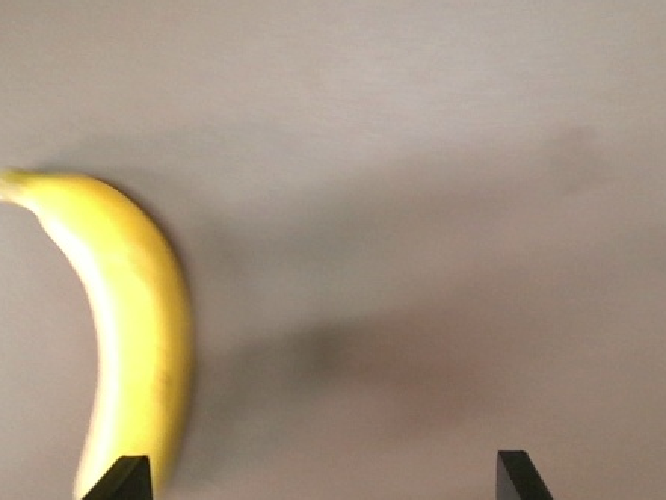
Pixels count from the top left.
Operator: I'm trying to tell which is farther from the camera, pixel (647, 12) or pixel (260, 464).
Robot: pixel (260, 464)
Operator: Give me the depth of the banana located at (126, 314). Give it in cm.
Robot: 27.4
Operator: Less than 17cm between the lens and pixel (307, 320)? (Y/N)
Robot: N
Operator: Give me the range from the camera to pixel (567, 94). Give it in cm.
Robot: 26.5
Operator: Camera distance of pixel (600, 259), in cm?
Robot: 27.6
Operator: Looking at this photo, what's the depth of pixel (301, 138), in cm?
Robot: 28.0
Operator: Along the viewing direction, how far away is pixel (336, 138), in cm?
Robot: 27.8
